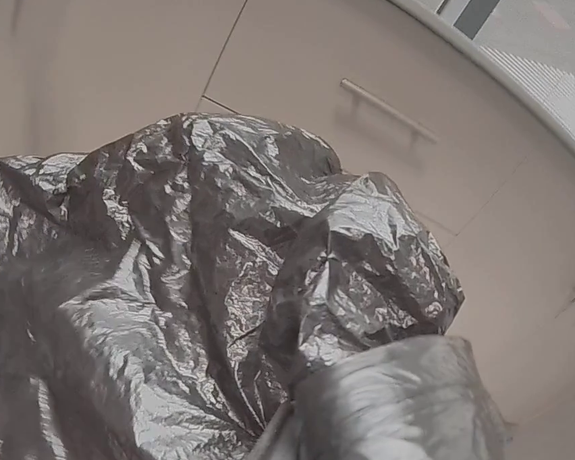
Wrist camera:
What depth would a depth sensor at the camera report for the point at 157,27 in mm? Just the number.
401
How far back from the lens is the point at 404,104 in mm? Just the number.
432
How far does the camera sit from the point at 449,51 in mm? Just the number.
384
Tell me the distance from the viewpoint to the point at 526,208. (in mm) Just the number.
501
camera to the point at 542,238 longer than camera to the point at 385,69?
Yes
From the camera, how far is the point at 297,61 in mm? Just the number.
415
